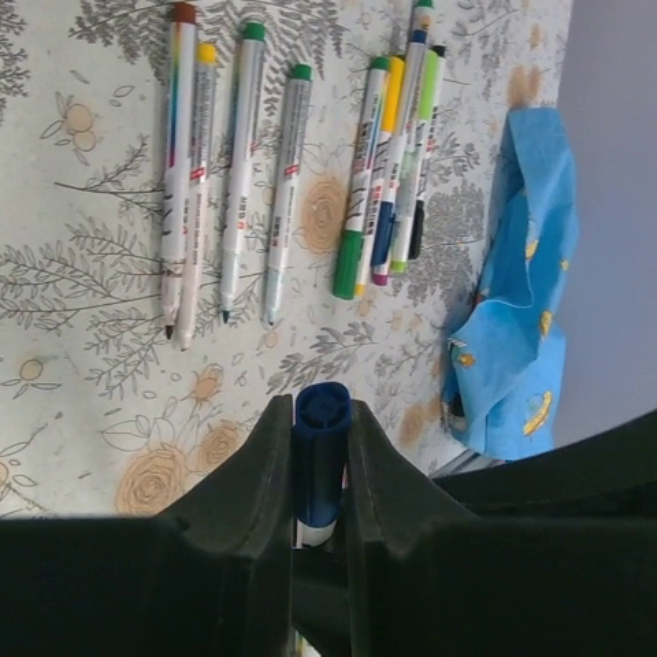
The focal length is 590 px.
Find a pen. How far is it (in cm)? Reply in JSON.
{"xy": [294, 112], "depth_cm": 28.8}
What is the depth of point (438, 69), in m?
0.378
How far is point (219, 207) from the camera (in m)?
0.273
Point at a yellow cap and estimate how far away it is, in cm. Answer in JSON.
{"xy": [207, 51], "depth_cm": 23.8}
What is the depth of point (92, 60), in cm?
21.0
